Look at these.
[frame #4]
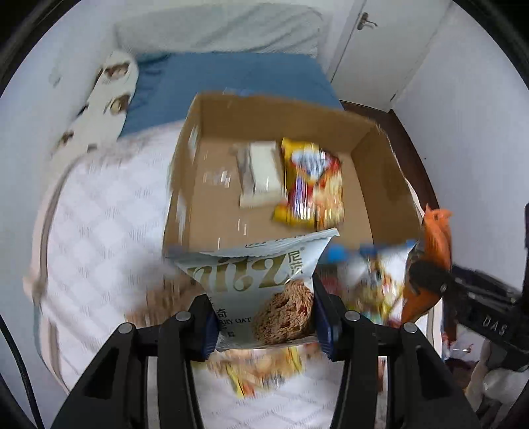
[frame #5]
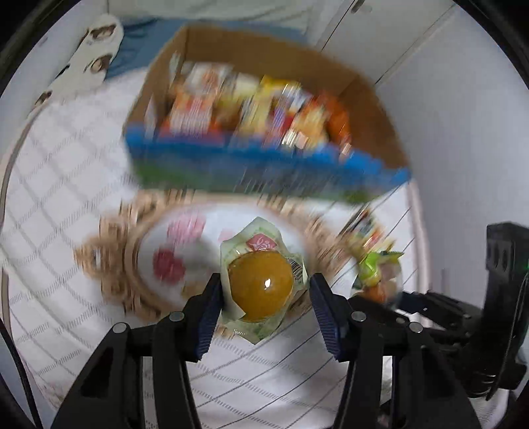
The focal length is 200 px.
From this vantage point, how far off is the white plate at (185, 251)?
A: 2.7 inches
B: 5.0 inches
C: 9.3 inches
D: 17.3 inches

C

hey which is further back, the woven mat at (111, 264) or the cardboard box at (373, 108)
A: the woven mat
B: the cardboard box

B

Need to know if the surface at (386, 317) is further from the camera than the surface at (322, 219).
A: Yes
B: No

B

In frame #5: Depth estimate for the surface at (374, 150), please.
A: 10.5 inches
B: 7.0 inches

A

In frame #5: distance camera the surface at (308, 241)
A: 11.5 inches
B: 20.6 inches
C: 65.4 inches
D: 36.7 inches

A

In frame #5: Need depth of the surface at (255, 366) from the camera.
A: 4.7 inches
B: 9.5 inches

B

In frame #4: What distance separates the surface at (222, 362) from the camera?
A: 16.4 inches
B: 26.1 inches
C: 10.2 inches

C

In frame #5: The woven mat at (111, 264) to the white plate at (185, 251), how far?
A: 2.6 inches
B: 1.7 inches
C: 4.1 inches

C

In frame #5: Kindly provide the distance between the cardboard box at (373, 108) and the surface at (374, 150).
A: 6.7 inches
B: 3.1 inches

B

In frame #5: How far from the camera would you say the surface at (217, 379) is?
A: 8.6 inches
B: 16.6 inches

A

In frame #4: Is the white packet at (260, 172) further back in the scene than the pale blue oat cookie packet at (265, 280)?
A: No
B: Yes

B

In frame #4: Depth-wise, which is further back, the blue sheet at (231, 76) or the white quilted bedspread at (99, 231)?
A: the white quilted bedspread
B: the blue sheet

B

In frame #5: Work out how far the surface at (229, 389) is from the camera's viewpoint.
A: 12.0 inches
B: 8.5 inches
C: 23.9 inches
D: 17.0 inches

B

